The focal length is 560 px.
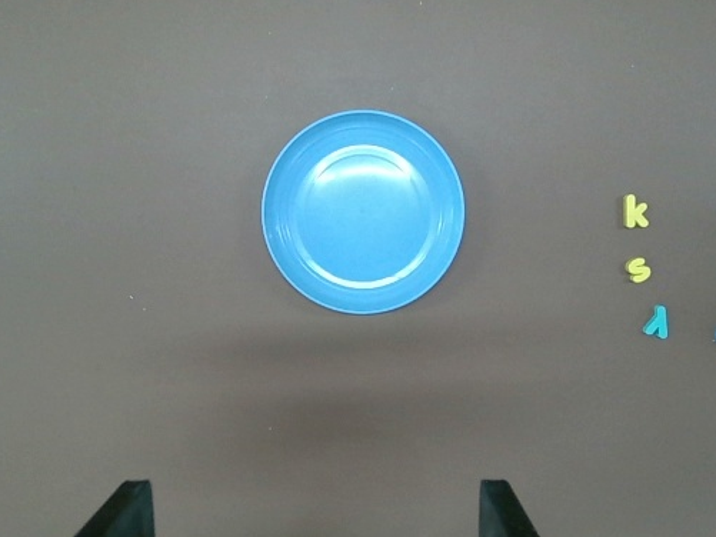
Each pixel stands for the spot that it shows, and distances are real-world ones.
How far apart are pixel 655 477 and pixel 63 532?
65.3 cm

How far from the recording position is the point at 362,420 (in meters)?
0.587

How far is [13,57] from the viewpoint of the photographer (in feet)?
1.807

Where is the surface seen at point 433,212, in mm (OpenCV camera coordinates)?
(75, -56, 554)

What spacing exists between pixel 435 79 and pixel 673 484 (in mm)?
502

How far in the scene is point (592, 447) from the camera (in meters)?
0.590

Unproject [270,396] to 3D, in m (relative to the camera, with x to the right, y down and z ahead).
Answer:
(-0.093, 0.136, 0.585)

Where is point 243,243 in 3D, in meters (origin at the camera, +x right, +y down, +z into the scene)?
(-0.117, -0.026, 0.569)

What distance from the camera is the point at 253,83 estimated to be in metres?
0.553

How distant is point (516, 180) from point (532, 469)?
1.012 feet

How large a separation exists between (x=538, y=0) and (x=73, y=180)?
49.7 centimetres

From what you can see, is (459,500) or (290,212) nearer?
(290,212)

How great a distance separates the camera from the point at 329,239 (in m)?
0.560

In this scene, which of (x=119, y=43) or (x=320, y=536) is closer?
(x=119, y=43)

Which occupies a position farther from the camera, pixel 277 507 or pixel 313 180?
pixel 277 507

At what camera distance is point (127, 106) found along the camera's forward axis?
55.5cm

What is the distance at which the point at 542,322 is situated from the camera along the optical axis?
0.577 metres

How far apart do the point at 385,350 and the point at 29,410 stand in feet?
1.280

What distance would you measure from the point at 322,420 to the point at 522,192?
1.037 ft

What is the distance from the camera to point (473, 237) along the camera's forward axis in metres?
0.568

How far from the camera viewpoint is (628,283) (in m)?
0.573
